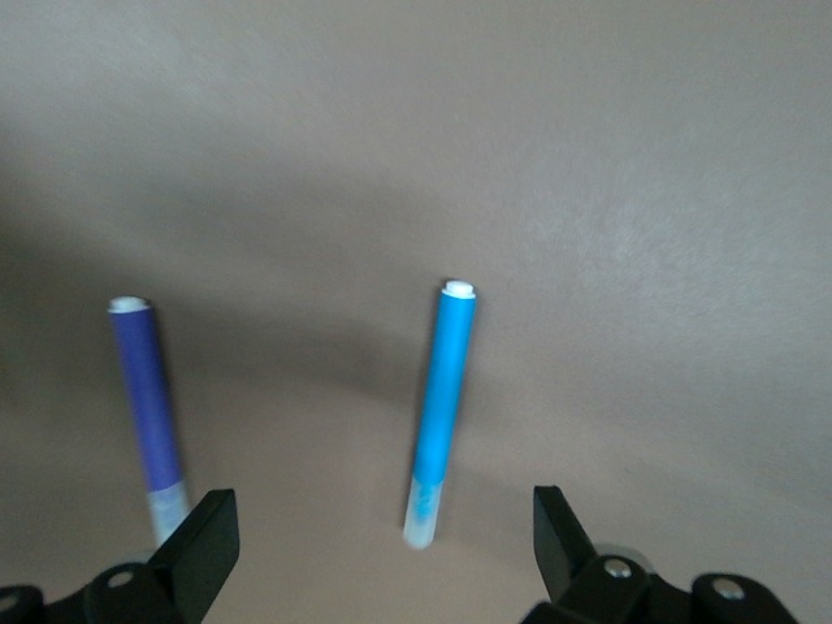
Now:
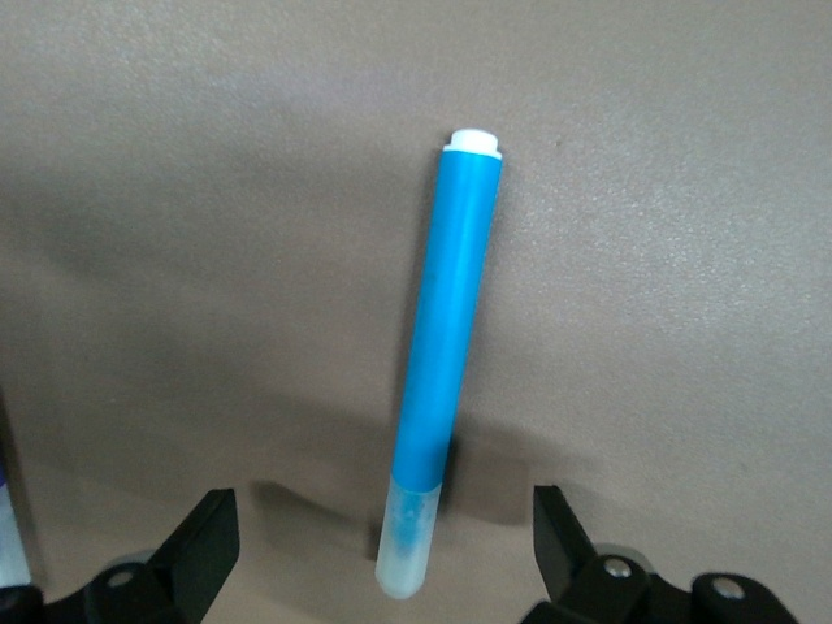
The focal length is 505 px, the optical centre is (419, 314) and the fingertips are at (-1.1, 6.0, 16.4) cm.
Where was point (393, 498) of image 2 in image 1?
[414, 489]
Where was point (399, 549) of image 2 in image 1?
[418, 519]
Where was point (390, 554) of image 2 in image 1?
[412, 522]
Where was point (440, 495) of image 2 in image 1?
[442, 486]
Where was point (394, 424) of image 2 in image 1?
[414, 444]
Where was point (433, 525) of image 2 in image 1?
[438, 505]
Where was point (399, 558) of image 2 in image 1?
[418, 524]
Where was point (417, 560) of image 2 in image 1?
[429, 526]
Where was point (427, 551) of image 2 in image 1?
[434, 521]
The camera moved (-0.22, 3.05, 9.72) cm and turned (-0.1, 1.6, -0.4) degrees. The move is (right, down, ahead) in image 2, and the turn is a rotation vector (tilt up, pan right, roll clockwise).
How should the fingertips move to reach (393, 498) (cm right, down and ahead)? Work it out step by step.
Match in image 1: (414, 489)
Lens distortion: small, but there's too little parallax to triangulate reliably
Depth by eye: about 14.2 cm
Right of the camera = (x - centre x) * depth / focal length = (393 - 419) * 14.2 / 505 = -0.7 cm
Down from the camera = (y - centre y) * depth / focal length = (498 - 314) * 14.2 / 505 = 5.2 cm
Offset = (right, down, depth) - fingertips = (-0.7, 5.2, 14.2) - (-1.1, 6.0, 16.4) = (0.4, -0.8, -2.2) cm
If I closed now, would that point be between the fingertips? yes
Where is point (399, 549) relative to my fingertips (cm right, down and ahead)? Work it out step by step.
Match in image 1: (418, 519)
Lens distortion: small
With the camera's turn undone = (418, 519) rotated by (0.1, -1.6, 0.4) degrees = (402, 518)
Parallax in y = 518 - 549 = -31 px
Pixels from centre = 518 - 314 = 204 px
Depth = (focal length * move down - pixels from centre * move ahead) / parallax = (505 * 3.05 - 204 * 9.72) / (-31) = (1540.25 - 1982.88) / (-31) = -442.63 / (-31) = 14.3 cm
Right of the camera = (x - centre x) * depth / focal length = (399 - 419) * 14.3 / 505 = -0.6 cm
Down from the camera = (y - centre y) * depth / focal length = (549 - 314) * 14.3 / 505 = 6.7 cm
Offset = (right, down, depth) - fingertips = (-0.6, 6.7, 14.3) - (-1.1, 6.0, 16.4) = (0.5, 0.7, -2.1) cm
If I closed now, would that point be between the fingertips? yes
